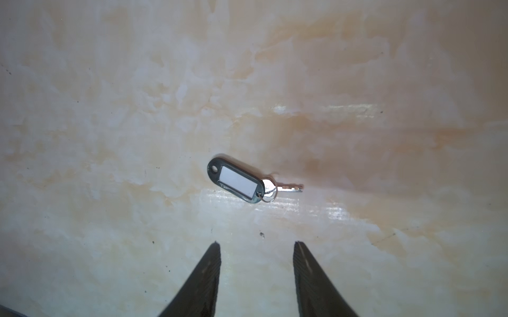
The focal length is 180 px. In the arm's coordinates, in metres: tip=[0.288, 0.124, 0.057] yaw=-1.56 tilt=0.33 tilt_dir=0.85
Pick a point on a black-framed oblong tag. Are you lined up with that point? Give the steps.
Black-framed oblong tag: at (242, 182)
Going straight down, the gripper lands at: (269, 205)
Error right in the image ≈ -0.021 m
Error up in the image ≈ 0.017 m
Image right, in the arm's axes = (cos(yaw), sin(yaw)) = (cos(-1.56), sin(-1.56)) = (0.011, -1.000)
Image up, in the arm's axes = (-sin(yaw), cos(yaw)) = (1.000, 0.011)
Move = error right * image right + error up * image up = -0.021 * (0.011, -1.000) + 0.017 * (1.000, 0.011) = (0.017, 0.021) m
Target = tip + move = (0.288, 0.124) + (0.017, 0.021) = (0.305, 0.145) m
Distance to move = sqrt(0.017^2 + 0.021^2) = 0.027 m
Lined up (within 0.02 m)? 0.027 >= 0.02, so no
